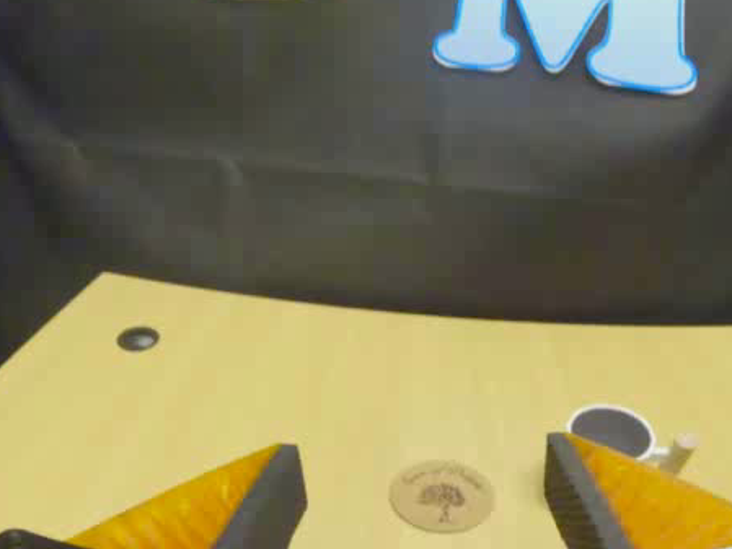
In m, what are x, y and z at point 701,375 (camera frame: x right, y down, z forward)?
(0.396, 0.155, 0.519)

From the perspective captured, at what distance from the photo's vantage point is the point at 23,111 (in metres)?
0.578

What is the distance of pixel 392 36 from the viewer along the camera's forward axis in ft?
1.655

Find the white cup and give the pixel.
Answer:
[613, 429]

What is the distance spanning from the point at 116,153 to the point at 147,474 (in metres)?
0.441

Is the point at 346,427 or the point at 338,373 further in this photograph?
the point at 338,373

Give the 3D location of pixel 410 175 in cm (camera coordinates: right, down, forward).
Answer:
(4.8, -12.5, 56.1)

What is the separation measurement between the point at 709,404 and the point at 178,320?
62.5 centimetres

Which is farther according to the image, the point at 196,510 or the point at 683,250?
the point at 683,250

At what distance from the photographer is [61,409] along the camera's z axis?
1.386 feet

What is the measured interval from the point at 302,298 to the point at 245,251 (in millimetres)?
97

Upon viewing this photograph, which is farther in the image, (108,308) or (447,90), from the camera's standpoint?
(108,308)

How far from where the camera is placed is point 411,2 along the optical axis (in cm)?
48.5

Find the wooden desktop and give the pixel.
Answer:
(294, 380)

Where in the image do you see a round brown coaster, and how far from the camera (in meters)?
[440, 499], 0.396 meters

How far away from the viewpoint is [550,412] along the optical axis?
0.496m

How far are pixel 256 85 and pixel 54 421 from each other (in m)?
0.460

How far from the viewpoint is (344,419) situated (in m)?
0.483

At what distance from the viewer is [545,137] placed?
0.517 metres

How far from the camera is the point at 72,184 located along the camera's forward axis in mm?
615
